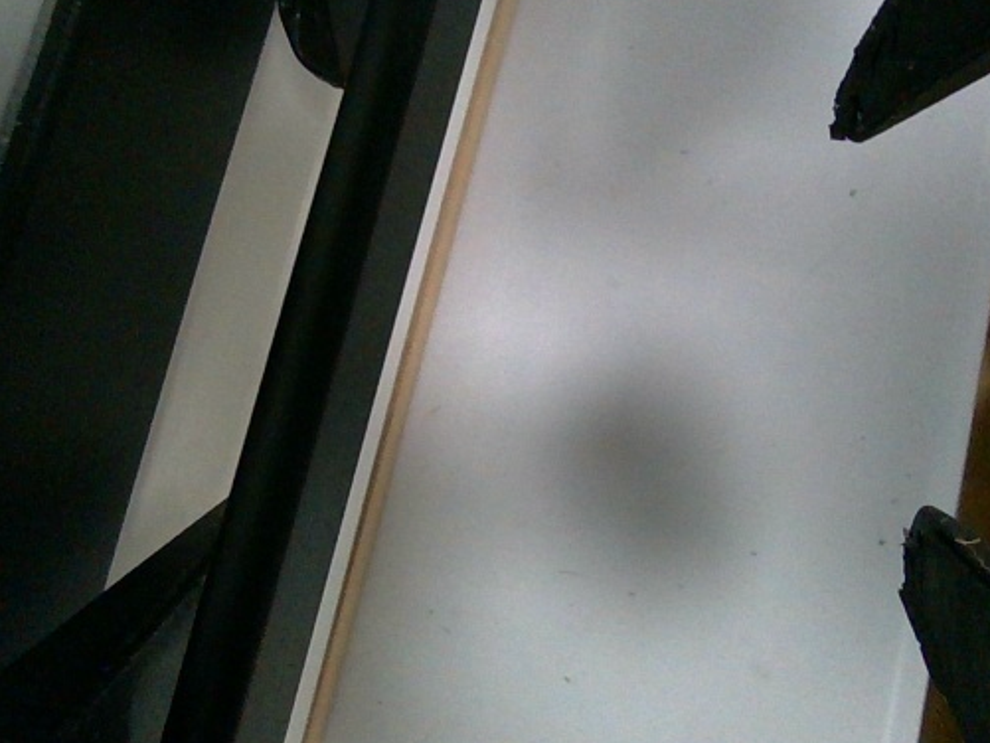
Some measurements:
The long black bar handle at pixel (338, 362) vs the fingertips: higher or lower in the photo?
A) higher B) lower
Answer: A) higher
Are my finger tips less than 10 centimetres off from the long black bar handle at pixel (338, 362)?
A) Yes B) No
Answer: A) Yes
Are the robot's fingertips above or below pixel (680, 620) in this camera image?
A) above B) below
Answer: A) above
